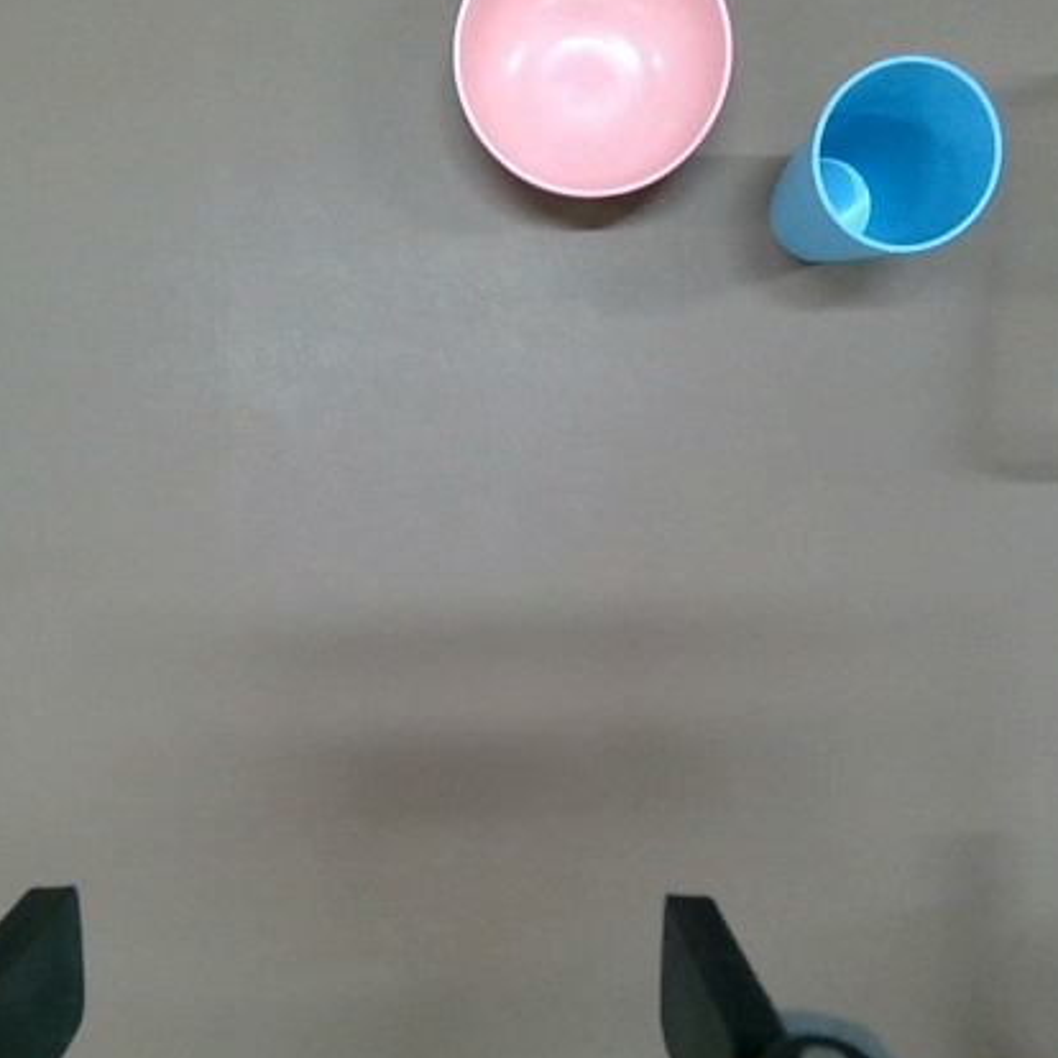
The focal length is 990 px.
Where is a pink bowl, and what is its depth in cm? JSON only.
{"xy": [596, 47], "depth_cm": 51.5}
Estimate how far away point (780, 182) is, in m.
0.512
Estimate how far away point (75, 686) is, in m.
0.571
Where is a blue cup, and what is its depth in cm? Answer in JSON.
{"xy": [895, 169], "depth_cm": 50.1}
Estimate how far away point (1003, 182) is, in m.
0.533
